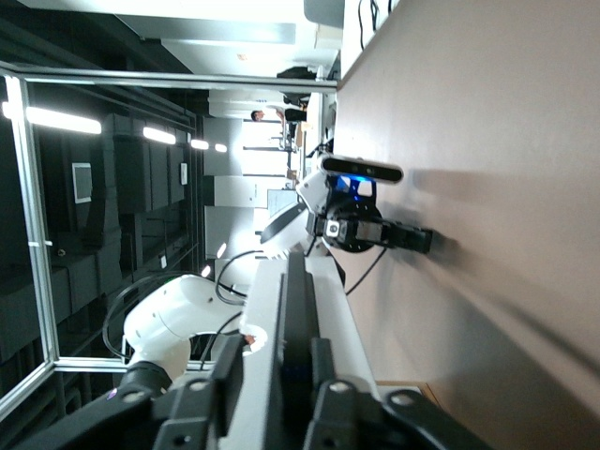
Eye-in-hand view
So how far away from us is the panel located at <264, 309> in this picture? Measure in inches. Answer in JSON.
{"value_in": 8.2}
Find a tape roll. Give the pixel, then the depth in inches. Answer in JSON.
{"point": null, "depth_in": null}
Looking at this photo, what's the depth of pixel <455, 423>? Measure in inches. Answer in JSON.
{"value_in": 3.9}
